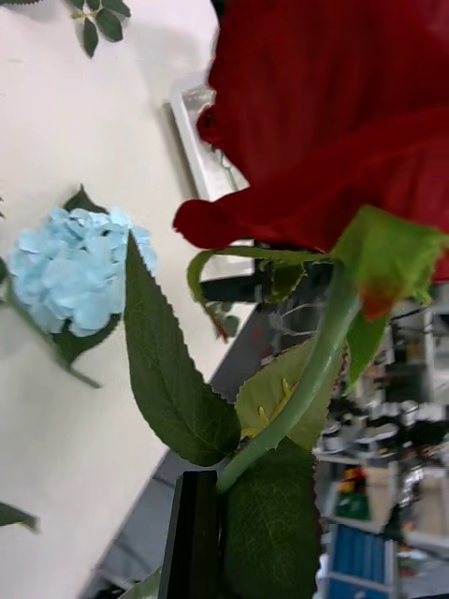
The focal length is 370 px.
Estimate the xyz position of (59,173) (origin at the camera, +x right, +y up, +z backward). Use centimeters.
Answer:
(-19.5, 15.1, -43.7)

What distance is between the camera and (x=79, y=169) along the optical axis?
1.529 feet

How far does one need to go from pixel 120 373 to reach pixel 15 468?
0.171 metres

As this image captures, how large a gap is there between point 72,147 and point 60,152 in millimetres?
22

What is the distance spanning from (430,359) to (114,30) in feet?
19.352

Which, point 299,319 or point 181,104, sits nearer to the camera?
point 181,104

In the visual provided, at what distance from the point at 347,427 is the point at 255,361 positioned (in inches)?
33.72

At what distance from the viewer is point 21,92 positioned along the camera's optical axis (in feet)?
1.308

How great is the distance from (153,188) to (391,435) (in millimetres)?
2153

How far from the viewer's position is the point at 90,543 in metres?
0.439

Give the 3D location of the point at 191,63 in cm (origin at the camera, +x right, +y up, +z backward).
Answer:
(-6.5, 49.3, -75.6)

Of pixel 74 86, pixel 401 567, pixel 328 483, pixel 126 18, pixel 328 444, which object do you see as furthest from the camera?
pixel 328 483

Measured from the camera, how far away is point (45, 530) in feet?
1.270

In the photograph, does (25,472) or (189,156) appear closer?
(25,472)

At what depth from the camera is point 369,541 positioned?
3638mm

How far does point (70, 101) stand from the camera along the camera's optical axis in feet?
1.509

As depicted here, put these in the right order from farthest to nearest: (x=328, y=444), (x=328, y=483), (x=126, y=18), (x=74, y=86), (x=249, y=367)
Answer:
(x=328, y=483) > (x=249, y=367) > (x=328, y=444) > (x=126, y=18) > (x=74, y=86)

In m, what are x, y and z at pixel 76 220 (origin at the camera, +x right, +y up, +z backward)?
(-0.173, 0.094, -0.433)

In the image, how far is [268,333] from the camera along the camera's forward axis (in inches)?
127.16

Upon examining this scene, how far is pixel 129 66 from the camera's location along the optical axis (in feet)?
1.874

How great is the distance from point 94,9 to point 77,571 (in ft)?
2.371

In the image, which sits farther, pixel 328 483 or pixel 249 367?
pixel 328 483

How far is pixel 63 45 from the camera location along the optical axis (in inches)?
17.92
